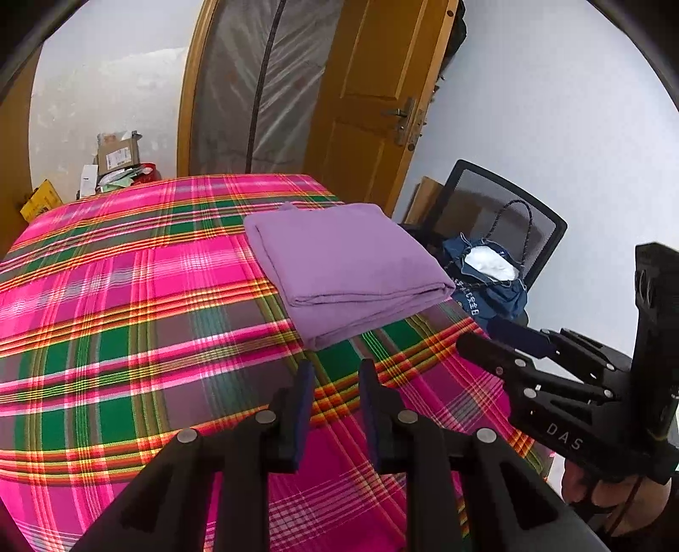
From where this photo was taken, how far away is the point at (315, 497)? I need it in m. Roughly is fine. Number only.
0.13
which is deeper the point at (280, 459) or the point at (488, 158)
point at (488, 158)
The point at (438, 391) and the point at (386, 125): which one is nearer to the camera?
point at (438, 391)
From where this photo was taken, how far away is the point at (388, 287)? I need it in m. Roughly is fine. Number only.
0.28
Give me the depth of the point at (480, 116). I need it in m. Roughly is fine. Number only.
0.72
For the log: distance between the point at (388, 287) and the point at (438, 391)? I need it in m. Roughly is fine. Number only.
0.12
need distance the point at (386, 125) to the point at (315, 497)
I need it in m. Roughly is fine. Number only.
1.05
